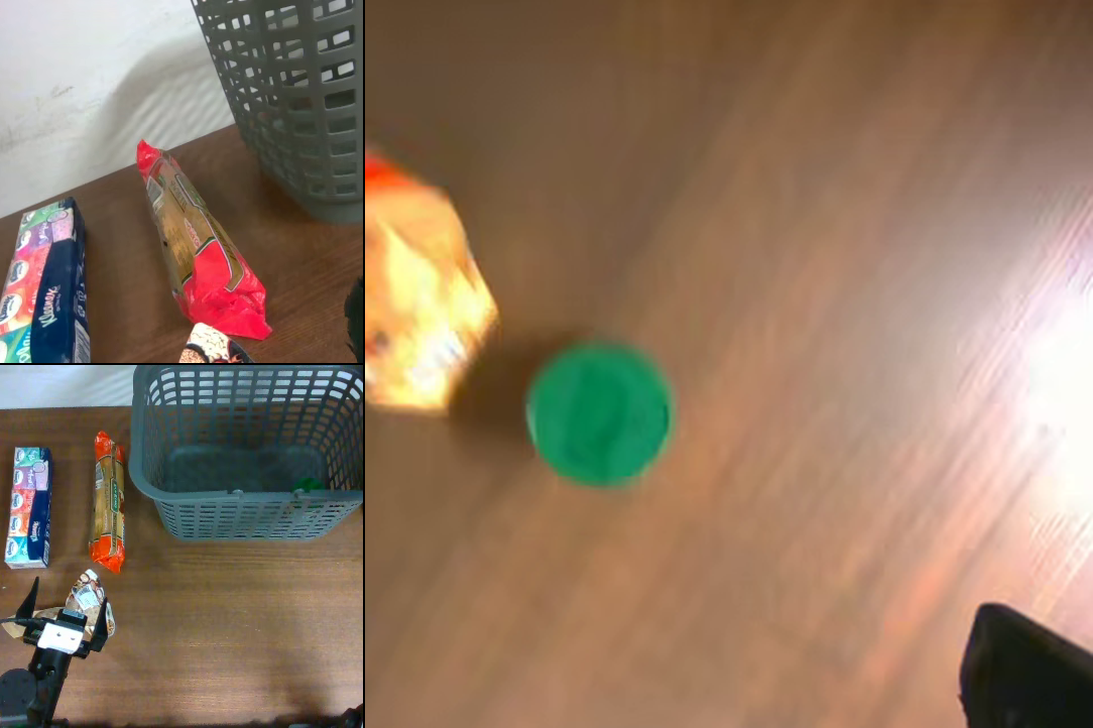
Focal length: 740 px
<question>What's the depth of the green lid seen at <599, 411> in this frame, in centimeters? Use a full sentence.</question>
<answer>The photo places the green lid seen at <599, 411> at a depth of 32.9 cm.</answer>
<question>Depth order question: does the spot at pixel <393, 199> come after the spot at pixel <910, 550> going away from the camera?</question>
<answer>nope</answer>
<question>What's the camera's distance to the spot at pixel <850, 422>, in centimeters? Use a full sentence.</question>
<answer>Along the camera's viewing axis, the spot at pixel <850, 422> is 41.9 cm out.</answer>
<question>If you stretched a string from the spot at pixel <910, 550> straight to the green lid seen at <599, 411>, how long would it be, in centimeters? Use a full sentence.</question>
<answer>Measured in 3D, the distance from the spot at pixel <910, 550> to the green lid seen at <599, 411> is 19.8 cm.</answer>
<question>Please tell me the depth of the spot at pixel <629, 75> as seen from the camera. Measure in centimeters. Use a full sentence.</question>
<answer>The spot at pixel <629, 75> appears at a camera distance of 40.5 cm.</answer>
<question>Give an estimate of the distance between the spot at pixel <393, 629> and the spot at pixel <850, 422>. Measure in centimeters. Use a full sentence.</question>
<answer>Measured point to point, the spot at pixel <393, 629> and the spot at pixel <850, 422> are 29.3 cm apart.</answer>
